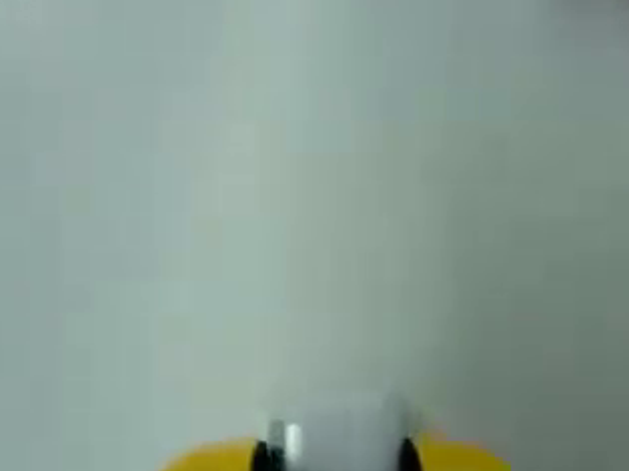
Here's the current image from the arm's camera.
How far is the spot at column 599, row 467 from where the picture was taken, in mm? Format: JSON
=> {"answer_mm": 113}
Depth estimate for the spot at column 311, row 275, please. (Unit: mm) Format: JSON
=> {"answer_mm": 153}
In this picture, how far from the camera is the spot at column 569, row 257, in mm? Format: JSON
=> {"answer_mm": 145}
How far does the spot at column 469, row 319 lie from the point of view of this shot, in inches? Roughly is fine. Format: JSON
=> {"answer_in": 6}
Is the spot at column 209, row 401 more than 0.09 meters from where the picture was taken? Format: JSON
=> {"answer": true}
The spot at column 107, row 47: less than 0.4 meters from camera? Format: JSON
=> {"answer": true}
